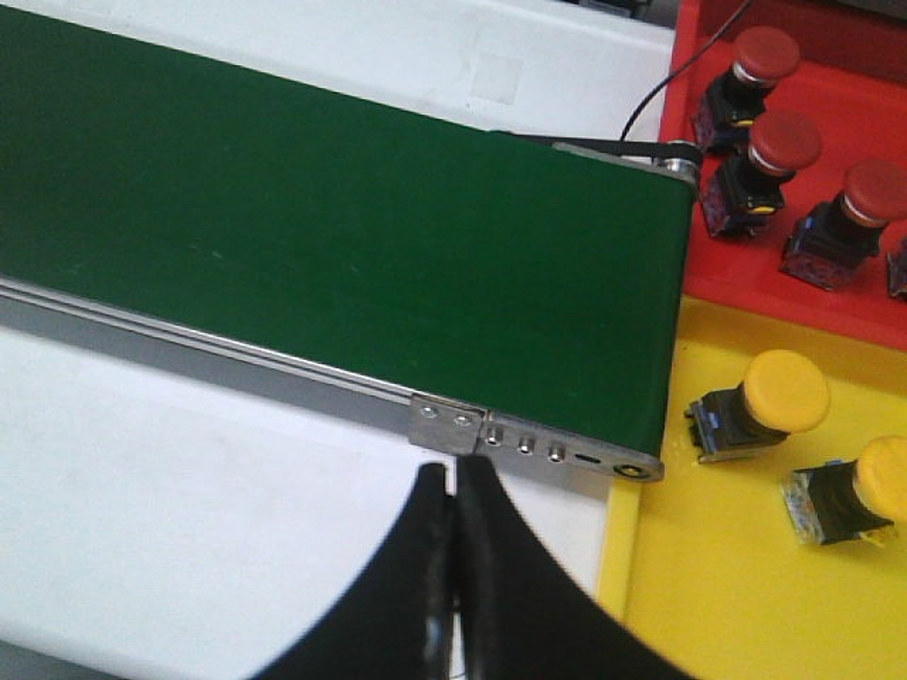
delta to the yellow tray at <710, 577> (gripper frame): Right 5 in, then down 7 in, then forward 7 in.
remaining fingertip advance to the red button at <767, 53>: 13 in.
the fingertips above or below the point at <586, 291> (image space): Below.
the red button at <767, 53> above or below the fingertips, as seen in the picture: Above.
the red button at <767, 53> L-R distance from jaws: Right 7 in.
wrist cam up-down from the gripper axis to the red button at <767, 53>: Up 3 in.
